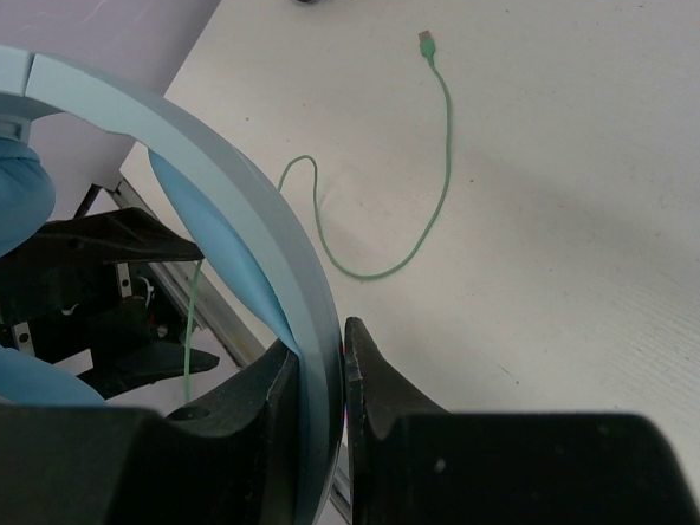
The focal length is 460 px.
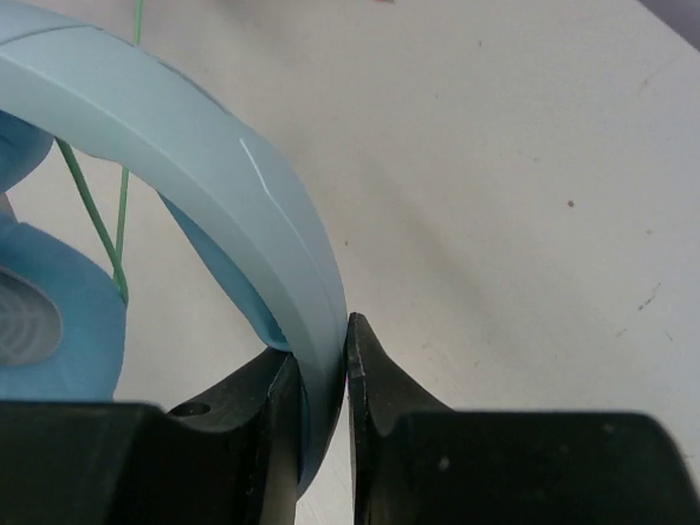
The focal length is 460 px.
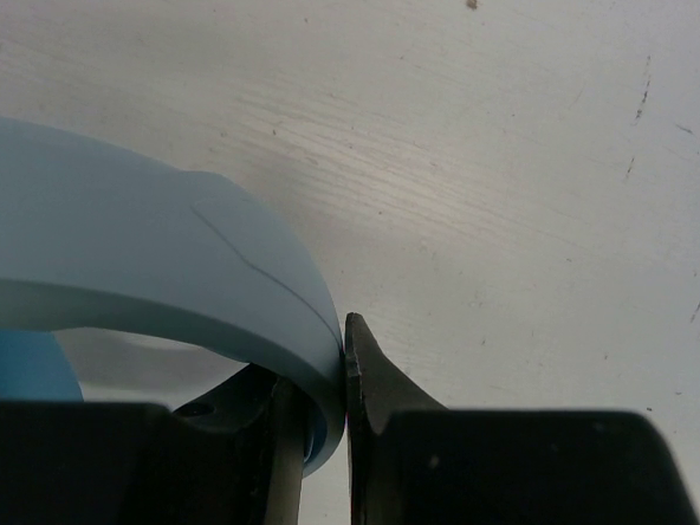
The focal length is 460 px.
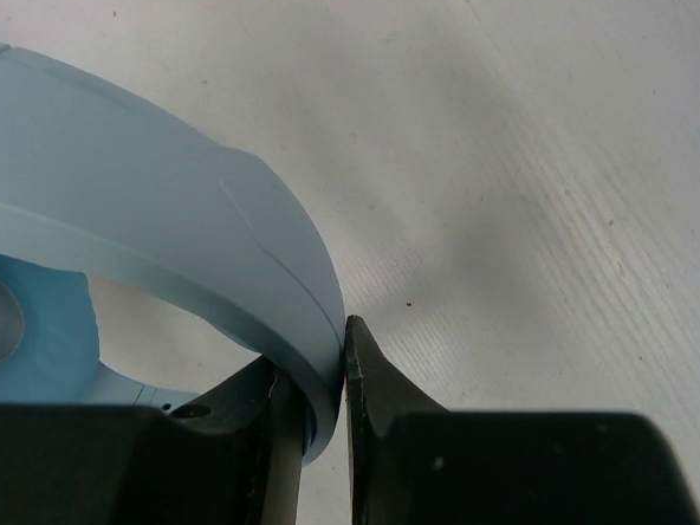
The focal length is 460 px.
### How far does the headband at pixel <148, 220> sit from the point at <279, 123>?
About 21.2 centimetres.

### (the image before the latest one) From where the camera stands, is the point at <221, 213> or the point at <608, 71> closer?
The point at <221, 213>.

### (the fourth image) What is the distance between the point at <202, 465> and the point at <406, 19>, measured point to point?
About 24.9 centimetres.

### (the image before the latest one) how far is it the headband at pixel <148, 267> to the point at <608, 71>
About 27.0 centimetres.

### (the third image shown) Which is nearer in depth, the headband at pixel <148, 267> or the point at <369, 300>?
The headband at pixel <148, 267>.

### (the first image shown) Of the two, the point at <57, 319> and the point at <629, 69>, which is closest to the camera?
The point at <57, 319>.

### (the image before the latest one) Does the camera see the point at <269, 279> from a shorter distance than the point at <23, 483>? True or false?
False.

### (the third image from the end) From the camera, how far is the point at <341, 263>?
About 44.7 centimetres.

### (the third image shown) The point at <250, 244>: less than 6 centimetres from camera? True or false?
False.

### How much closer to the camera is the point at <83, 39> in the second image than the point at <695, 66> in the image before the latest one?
16.6 centimetres.

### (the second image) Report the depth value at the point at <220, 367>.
About 42.7 centimetres.

